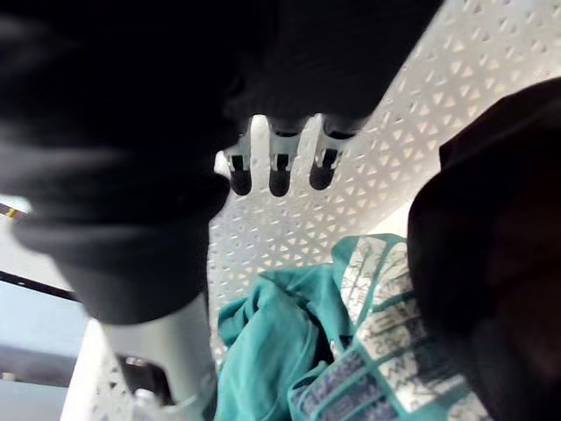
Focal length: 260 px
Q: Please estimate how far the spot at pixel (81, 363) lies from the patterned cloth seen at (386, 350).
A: Straight line: 20 centimetres.
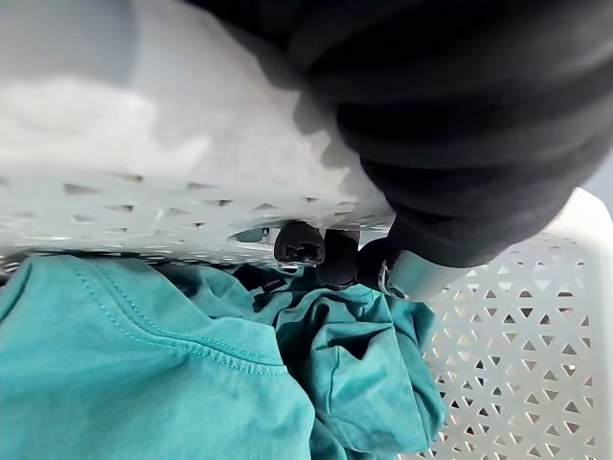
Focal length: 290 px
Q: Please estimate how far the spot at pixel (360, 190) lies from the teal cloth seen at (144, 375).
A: Straight line: 11 centimetres.
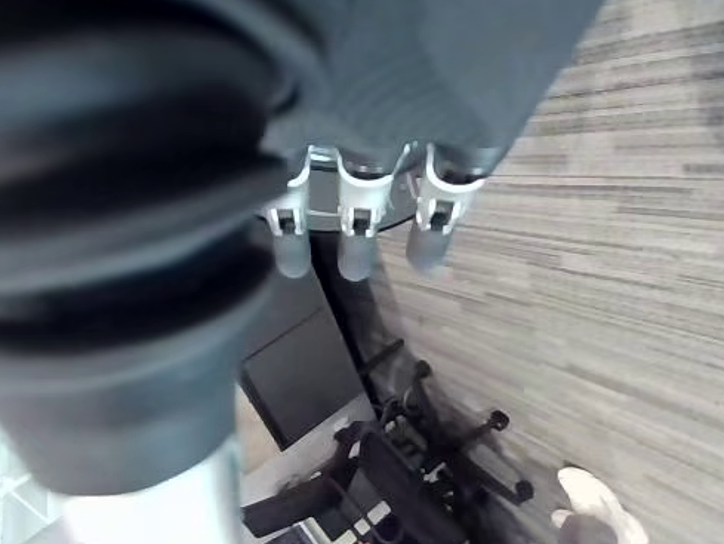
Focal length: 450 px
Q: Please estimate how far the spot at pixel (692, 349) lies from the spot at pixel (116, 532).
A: Straight line: 90 centimetres.
